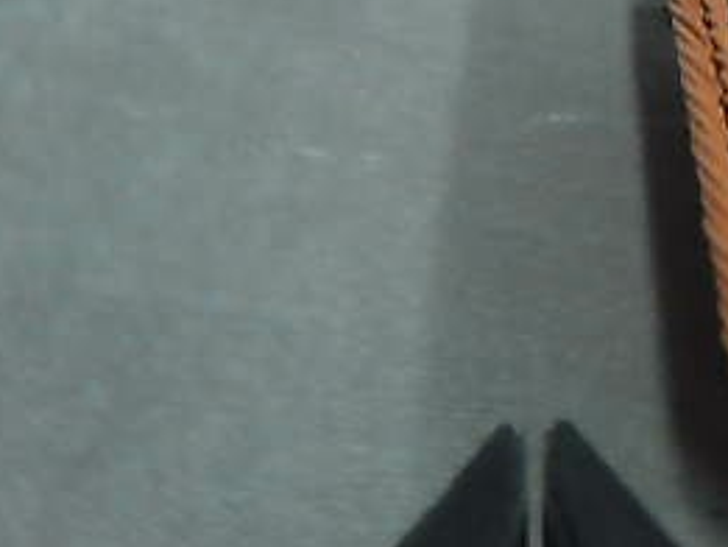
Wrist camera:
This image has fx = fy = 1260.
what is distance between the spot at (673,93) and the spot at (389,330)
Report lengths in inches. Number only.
6

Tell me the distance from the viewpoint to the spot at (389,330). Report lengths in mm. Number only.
316

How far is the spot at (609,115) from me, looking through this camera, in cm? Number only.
40

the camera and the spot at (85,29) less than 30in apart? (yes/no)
yes

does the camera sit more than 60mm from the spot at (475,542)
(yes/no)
yes

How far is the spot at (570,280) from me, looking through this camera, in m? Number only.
0.34

